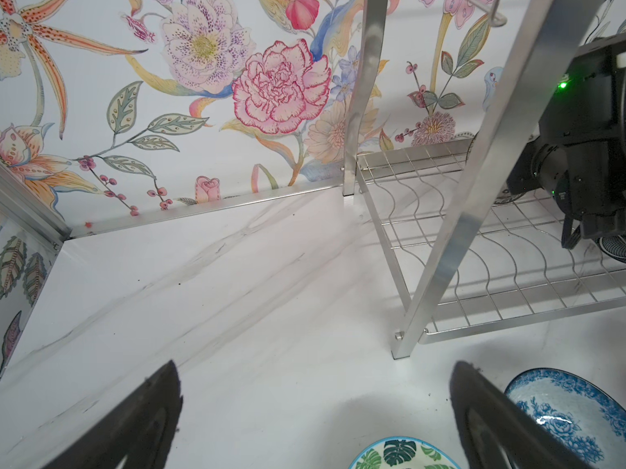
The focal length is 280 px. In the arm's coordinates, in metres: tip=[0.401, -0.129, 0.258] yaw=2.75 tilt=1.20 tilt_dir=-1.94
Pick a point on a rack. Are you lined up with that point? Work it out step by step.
Rack: pixel (468, 236)
Spot straight below the gripper: (327, 451)
Offset right in the image ≈ 0.094 m
Offset up in the image ≈ 0.082 m
Image right, in the arm's axes = (cos(yaw), sin(yaw)) = (cos(2.75), sin(2.75)) = (-0.924, 0.382)
Image up, in the arm's axes = (-sin(yaw), cos(yaw)) = (-0.382, -0.924)
Move = offset right * image right + offset up * image up = 0.094 * (-0.924, 0.382) + 0.082 * (-0.382, -0.924) = (-0.118, -0.040) m
Goal = tip + move = (0.401, -0.129) + (-0.118, -0.040) = (0.283, -0.169) m
Length of the move = sqrt((-0.118)^2 + (-0.040)^2) = 0.125 m
Lined up (within 0.02 m)? 0.125 >= 0.02, so no
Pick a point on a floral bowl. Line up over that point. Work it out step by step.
Floral bowl: pixel (569, 406)
Spot straight below the gripper: (327, 451)
Offset right in the image ≈ 0.237 m
Offset up in the image ≈ 0.028 m
Image right, in the arm's axes = (cos(yaw), sin(yaw)) = (cos(2.75), sin(2.75)) = (-0.924, 0.382)
Image up, in the arm's axes = (-sin(yaw), cos(yaw)) = (-0.382, -0.924)
Move = offset right * image right + offset up * image up = 0.237 * (-0.924, 0.382) + 0.028 * (-0.382, -0.924) = (-0.230, 0.065) m
Goal = tip + move = (0.401, -0.129) + (-0.230, 0.065) = (0.171, -0.064) m
Length of the move = sqrt((-0.230)^2 + 0.065^2) = 0.239 m
Lined up already (within 0.02 m)? 0.239 >= 0.02, so no
